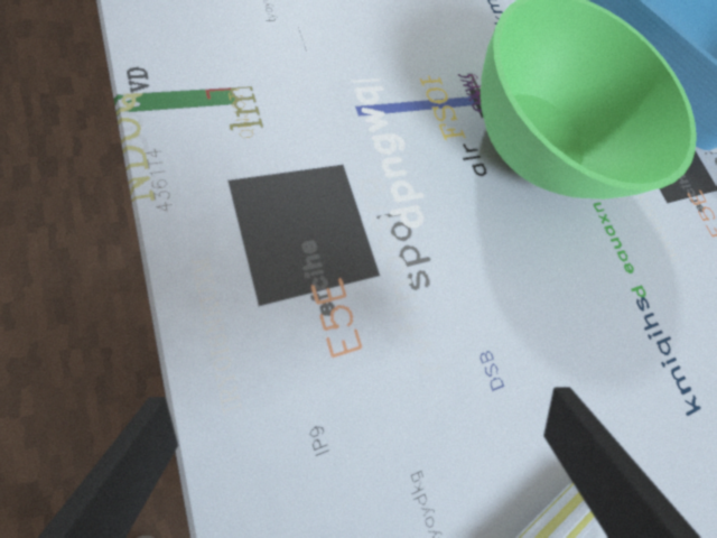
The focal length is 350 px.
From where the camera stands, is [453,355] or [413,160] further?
[413,160]

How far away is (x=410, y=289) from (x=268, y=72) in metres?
0.118

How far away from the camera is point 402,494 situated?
0.400 ft

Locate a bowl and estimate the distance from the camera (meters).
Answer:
(584,102), 0.192 meters

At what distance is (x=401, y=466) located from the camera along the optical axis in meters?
0.125

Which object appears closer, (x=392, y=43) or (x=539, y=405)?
(x=539, y=405)

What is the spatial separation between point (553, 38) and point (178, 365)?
0.228 metres

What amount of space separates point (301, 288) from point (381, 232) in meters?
0.042

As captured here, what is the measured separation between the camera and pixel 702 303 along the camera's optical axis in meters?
0.184

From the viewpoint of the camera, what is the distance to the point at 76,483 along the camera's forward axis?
2.690 feet

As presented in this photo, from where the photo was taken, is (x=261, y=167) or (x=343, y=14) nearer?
(x=261, y=167)

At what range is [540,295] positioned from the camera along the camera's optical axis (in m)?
0.161

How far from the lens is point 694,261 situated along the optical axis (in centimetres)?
19.2

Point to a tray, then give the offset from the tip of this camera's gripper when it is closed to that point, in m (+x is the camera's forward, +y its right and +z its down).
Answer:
(681, 49), offset (0.097, 0.180, -0.163)

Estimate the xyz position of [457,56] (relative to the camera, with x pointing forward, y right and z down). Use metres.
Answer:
(0.194, 0.055, -0.118)

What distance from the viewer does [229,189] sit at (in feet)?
0.457

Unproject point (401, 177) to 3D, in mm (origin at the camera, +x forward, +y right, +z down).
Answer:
(161, 20, -42)

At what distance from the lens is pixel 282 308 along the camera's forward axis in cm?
13.1

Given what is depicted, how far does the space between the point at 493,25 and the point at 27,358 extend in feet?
3.845
